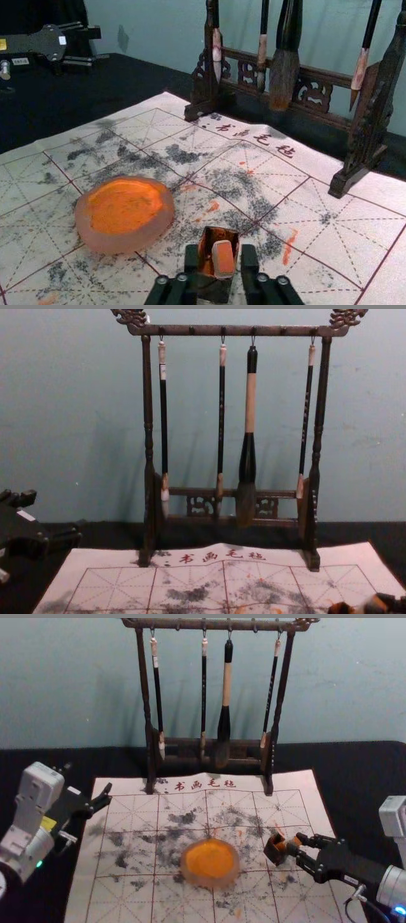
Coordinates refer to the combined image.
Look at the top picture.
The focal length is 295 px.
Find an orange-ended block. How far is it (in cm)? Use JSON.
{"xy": [223, 259], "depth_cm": 15.6}
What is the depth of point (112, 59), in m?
0.803
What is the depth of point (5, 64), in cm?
35.9
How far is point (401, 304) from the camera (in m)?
0.204
